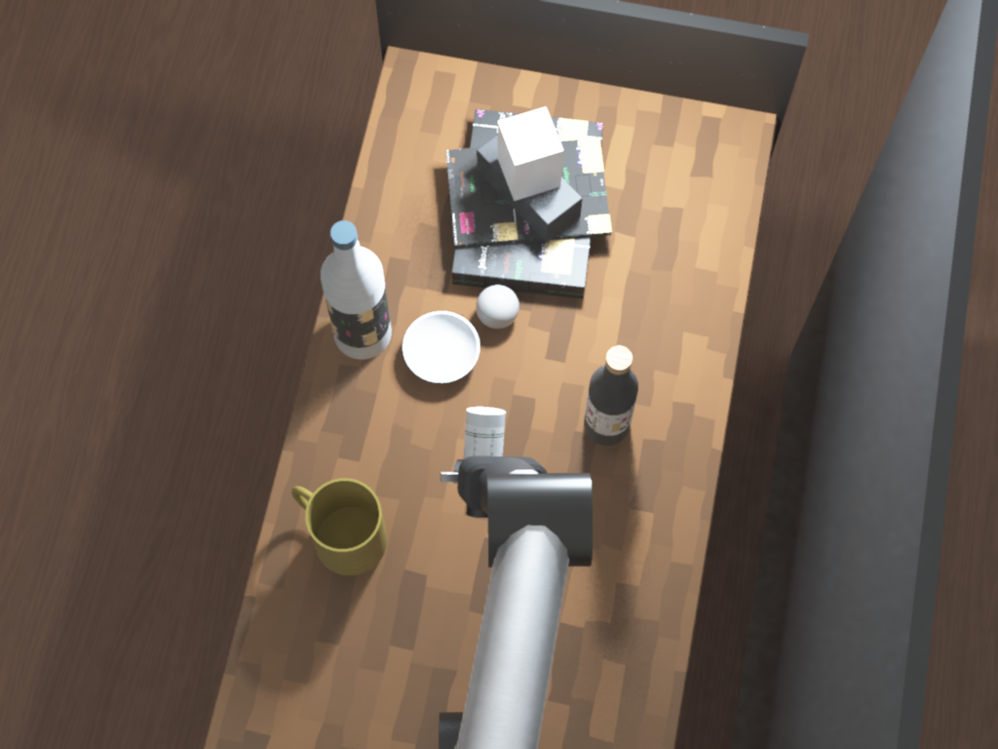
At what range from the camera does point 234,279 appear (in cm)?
319.5

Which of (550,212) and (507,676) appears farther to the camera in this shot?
(550,212)

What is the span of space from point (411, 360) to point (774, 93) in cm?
62.0

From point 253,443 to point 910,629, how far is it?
173.4cm

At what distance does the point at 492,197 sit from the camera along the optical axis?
7.311 ft

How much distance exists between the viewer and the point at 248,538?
3.009m

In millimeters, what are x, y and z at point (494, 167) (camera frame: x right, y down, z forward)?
(-6, -271, 2182)

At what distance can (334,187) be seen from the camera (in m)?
3.266

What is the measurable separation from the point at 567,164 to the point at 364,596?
63.9cm

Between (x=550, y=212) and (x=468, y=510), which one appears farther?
(x=550, y=212)

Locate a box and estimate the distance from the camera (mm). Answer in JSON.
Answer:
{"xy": [529, 153], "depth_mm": 2079}

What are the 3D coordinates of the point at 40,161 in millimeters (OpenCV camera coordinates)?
(-903, -419, 3286)

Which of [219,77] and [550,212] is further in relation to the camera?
[219,77]

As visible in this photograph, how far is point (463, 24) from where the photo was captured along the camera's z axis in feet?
7.474

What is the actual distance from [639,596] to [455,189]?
593mm

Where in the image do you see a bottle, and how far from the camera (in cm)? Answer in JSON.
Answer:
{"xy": [611, 399], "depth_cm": 201.0}

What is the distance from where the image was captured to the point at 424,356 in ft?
7.192

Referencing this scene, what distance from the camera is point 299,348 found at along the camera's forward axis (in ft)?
10.313

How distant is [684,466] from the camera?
2.142 metres
